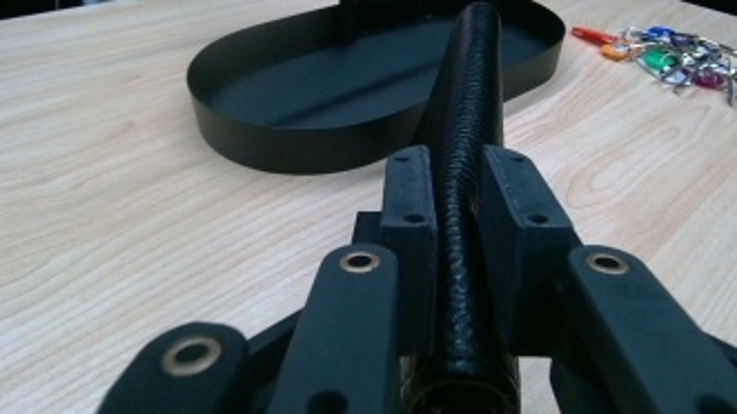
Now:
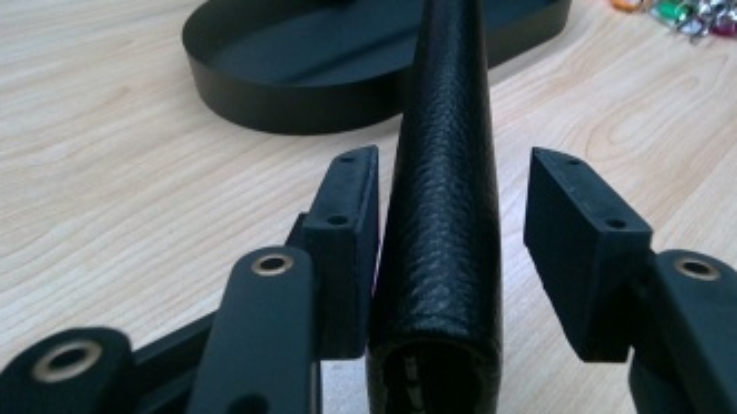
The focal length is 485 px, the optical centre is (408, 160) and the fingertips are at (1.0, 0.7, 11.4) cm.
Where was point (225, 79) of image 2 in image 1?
[224, 117]
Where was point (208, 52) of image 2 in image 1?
[209, 90]
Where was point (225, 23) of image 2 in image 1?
[229, 62]
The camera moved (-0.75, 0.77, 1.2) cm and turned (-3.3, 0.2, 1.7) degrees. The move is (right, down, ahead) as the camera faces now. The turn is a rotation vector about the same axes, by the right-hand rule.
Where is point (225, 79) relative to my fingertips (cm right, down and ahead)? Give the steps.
Same point in image 1: (224, 117)
Lens distortion: small, but the point shifts too little to triangulate reliably
Depth by eye ≈ 24.4 cm
Right of the camera = (x - centre x) × depth / focal length = (225 - 408) × 24.4 / 485 = -9.2 cm
Down from the camera = (y - centre y) × depth / focal length = (79 - 160) × 24.4 / 485 = -4.1 cm
Offset = (right, down, depth) - fingertips = (-9.2, -4.1, 24.4) - (1.0, 0.7, 11.4) = (-10.2, -4.8, 13.0) cm
Between the fingers? no
